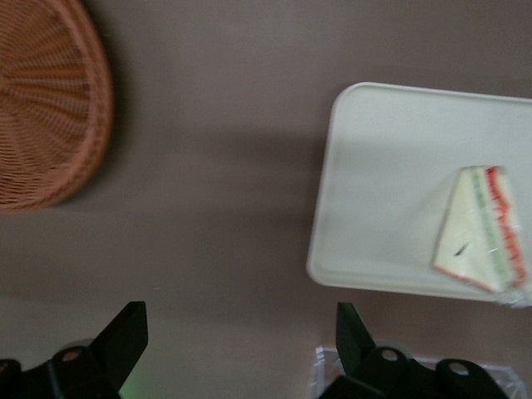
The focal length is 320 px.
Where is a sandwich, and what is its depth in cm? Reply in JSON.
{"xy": [482, 233], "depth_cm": 35.7}
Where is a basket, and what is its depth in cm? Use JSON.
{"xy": [41, 108], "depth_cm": 37.2}
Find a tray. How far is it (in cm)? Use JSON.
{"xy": [381, 166], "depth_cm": 39.3}
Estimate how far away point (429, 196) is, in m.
0.405
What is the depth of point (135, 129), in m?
0.389
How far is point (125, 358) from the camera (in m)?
0.127
